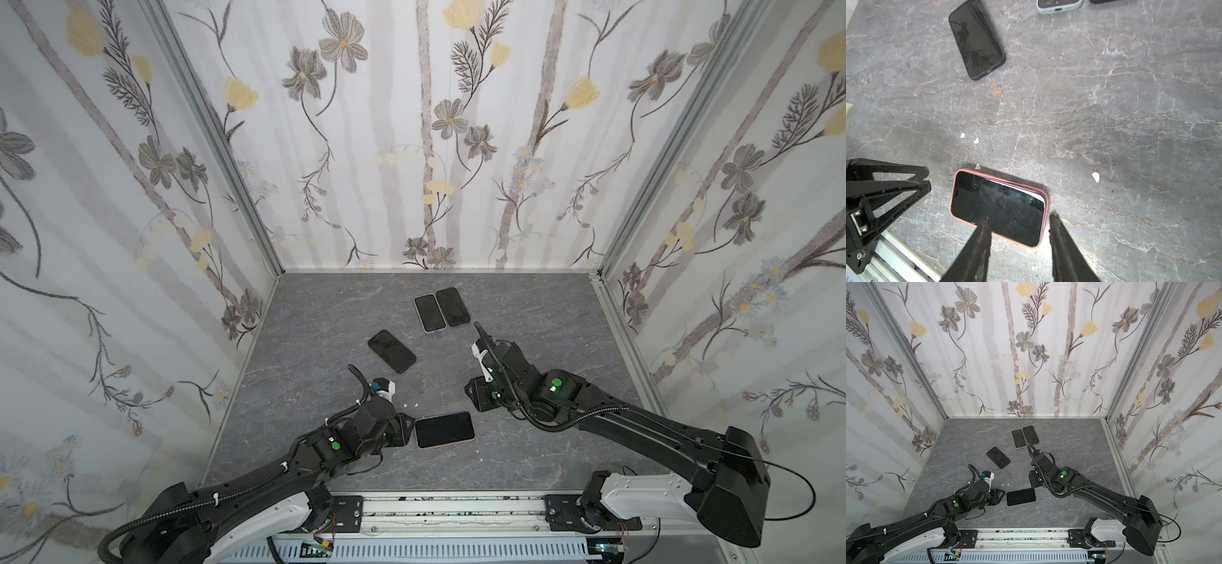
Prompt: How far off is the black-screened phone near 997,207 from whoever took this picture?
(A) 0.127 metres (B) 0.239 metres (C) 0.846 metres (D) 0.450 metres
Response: (B) 0.239 metres

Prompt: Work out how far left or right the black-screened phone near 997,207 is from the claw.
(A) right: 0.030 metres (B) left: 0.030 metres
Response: (B) left: 0.030 metres

